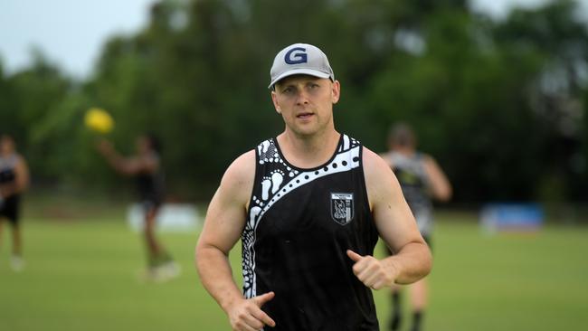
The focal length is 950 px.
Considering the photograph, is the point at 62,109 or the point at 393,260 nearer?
the point at 393,260

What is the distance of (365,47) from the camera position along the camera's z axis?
7869cm

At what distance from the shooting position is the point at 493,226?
42531 millimetres

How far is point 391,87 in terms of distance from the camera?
2785 inches

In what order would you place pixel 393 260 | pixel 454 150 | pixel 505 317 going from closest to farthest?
1. pixel 393 260
2. pixel 505 317
3. pixel 454 150

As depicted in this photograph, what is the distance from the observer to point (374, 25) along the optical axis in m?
77.8

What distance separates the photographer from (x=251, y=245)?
188 inches

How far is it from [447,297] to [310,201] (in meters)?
11.6

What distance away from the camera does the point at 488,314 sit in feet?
44.3

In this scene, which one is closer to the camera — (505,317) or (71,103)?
(505,317)

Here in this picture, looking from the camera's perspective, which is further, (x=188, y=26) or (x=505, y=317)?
(x=188, y=26)

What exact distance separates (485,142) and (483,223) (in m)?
16.6

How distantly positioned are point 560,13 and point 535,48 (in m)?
5.66

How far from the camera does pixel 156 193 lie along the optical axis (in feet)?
59.6

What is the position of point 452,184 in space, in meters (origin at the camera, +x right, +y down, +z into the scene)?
(11.00, 1.35, 65.56)

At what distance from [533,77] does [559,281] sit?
48.7 m

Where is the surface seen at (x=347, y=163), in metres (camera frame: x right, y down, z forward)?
(0.27, -0.01, 4.69)

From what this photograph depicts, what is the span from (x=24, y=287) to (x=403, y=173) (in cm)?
750

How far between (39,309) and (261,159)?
9342mm

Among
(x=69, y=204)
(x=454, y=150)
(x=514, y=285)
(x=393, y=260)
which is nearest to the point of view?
(x=393, y=260)

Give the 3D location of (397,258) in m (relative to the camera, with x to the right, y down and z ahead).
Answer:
(0.49, 0.44, 4.46)

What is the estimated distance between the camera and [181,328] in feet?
38.6

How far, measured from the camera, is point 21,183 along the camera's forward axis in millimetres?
20797
